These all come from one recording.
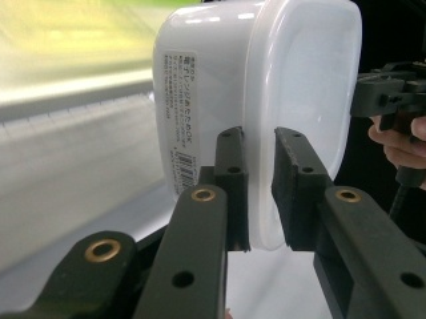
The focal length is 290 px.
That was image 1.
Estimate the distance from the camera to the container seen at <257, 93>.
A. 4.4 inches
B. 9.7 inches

A

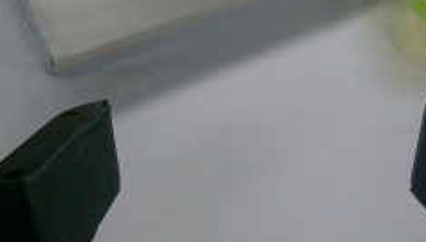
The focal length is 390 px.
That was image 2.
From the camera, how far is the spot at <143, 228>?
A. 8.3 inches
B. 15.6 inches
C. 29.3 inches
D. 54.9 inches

A

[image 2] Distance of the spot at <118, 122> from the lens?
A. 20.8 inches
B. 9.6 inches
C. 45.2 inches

B

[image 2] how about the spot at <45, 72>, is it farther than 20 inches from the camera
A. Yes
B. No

B

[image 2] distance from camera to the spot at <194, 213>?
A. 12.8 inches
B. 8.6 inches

B

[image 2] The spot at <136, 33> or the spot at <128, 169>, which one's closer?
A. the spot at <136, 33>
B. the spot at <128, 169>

B

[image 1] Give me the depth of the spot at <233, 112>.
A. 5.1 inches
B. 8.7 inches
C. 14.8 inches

A

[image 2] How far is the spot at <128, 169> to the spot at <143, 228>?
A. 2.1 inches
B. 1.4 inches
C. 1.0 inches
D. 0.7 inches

B

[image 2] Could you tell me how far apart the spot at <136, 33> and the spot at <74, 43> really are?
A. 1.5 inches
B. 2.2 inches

A

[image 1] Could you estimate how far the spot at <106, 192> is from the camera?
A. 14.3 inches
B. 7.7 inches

A

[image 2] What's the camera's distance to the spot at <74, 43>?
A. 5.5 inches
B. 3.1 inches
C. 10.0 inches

C

